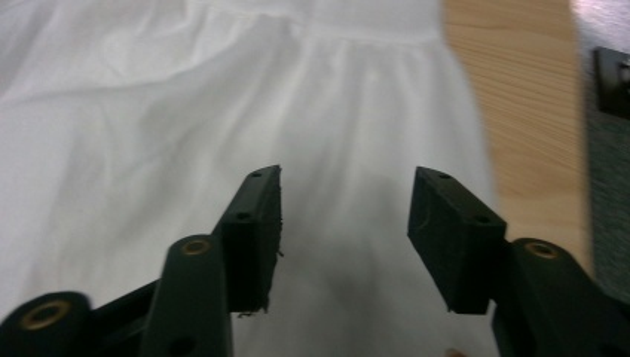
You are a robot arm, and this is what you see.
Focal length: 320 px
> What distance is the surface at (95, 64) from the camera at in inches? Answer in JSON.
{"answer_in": 6.4}
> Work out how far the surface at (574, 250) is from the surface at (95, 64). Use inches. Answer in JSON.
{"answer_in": 9.3}
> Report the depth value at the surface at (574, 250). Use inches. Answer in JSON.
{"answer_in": 5.3}
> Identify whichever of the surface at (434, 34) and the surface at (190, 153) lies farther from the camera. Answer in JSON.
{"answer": "surface at (434, 34)"}
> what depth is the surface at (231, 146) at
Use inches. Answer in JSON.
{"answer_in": 5.7}
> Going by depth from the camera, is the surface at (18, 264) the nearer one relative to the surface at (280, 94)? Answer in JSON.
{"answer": true}
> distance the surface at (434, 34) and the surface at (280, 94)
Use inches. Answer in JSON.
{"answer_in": 4.1}
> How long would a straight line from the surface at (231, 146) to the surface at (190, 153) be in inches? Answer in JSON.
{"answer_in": 0.7}
